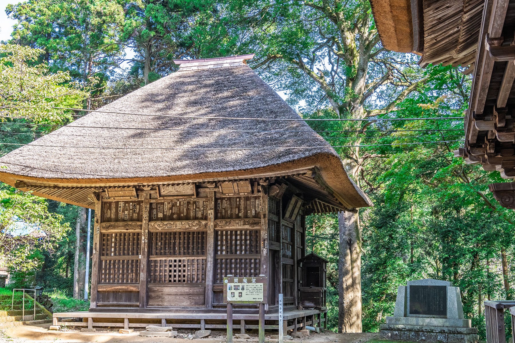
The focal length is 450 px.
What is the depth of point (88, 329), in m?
10.74
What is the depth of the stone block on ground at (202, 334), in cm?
1000.8
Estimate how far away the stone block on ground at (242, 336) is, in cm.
985.2
